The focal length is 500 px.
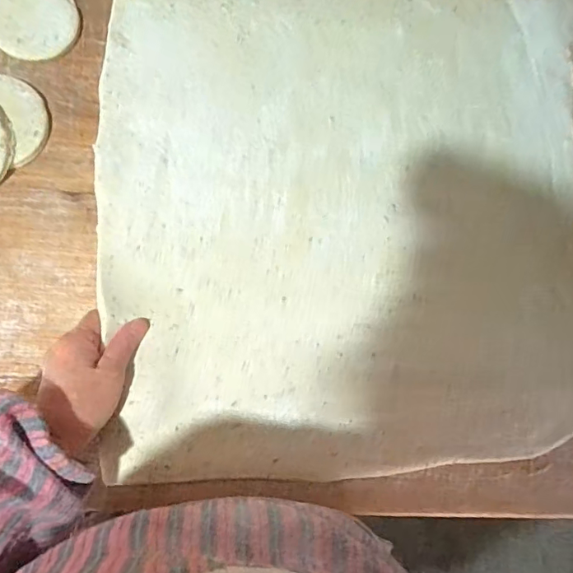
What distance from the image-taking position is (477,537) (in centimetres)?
130.2

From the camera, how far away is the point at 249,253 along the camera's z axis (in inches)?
17.12

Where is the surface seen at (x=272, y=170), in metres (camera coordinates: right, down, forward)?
(-0.013, -0.101, 0.444)

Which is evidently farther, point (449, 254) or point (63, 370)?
point (449, 254)

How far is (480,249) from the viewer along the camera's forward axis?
0.46 m

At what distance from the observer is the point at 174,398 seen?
16.00 inches

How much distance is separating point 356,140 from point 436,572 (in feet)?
4.22

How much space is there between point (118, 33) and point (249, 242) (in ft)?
0.71

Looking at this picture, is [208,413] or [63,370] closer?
[63,370]

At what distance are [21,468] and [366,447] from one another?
0.26 meters

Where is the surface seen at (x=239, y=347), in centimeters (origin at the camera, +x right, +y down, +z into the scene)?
(-4.1, 5.2, 42.4)

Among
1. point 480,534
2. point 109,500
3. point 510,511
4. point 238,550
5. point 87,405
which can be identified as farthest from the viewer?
point 480,534

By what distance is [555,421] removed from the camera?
0.44 m

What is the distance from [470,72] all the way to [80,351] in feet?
1.37

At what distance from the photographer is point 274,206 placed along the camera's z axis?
1.448 ft

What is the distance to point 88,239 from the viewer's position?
43.2 cm

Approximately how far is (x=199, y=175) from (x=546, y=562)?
1366mm

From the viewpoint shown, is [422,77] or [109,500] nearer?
[109,500]

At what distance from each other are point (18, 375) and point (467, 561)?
130.1cm

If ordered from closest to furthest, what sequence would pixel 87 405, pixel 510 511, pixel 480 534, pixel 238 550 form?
pixel 238 550, pixel 87 405, pixel 510 511, pixel 480 534

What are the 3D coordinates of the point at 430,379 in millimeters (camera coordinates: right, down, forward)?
(125, 81, 437)

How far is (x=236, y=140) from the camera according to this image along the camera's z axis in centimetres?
44.4
